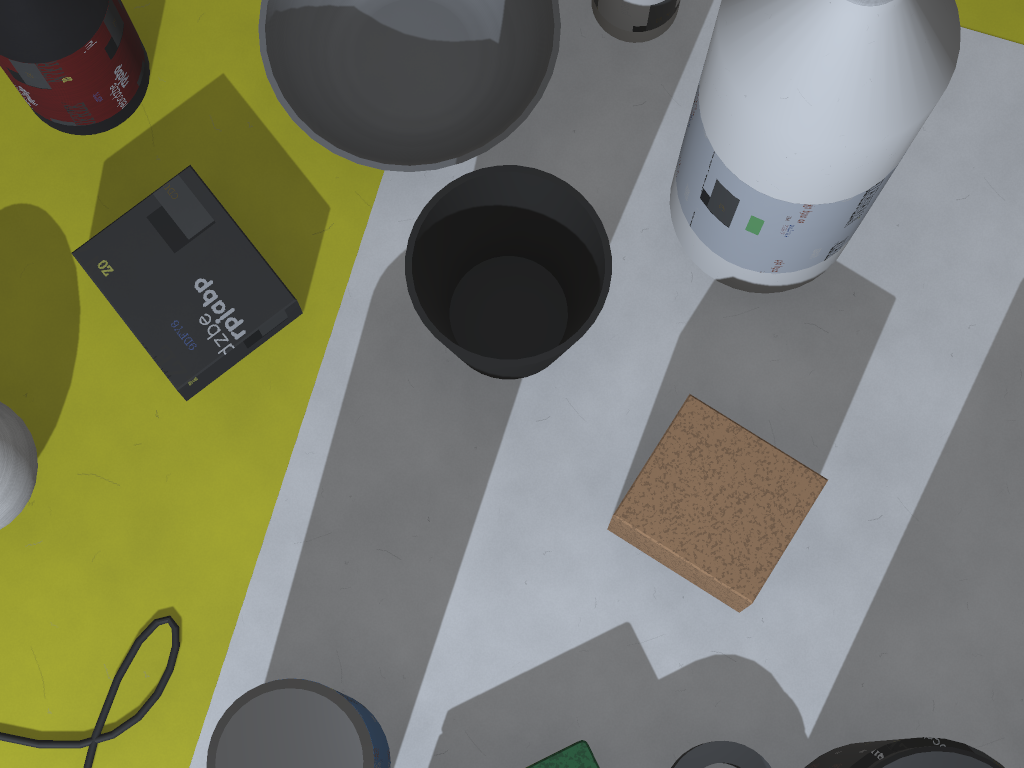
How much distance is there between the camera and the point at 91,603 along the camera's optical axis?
0.95 meters

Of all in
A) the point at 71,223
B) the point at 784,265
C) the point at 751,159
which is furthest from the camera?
the point at 71,223

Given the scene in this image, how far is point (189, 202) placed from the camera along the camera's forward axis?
95.1 centimetres

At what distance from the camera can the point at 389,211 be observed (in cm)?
98.0

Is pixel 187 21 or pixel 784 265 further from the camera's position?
pixel 187 21

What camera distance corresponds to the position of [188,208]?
95.0 cm

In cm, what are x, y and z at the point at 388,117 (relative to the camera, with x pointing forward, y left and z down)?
(98.3, 5.8, -12.6)

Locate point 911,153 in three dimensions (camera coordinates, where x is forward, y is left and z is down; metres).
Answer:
(0.985, -0.190, -0.109)

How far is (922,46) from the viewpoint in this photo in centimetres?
72.2

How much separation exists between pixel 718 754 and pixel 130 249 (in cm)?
34.9

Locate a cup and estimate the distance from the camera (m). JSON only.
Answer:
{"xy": [508, 268], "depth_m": 0.970}

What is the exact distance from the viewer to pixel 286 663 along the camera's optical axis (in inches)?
37.04

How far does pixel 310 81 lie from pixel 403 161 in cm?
6.3

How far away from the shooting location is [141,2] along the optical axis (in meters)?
1.00

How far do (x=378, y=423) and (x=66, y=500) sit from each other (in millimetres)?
147

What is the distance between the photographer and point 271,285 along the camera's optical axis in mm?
944

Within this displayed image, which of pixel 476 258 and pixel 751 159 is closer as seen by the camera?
pixel 751 159

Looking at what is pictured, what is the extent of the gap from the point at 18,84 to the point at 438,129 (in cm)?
19.3
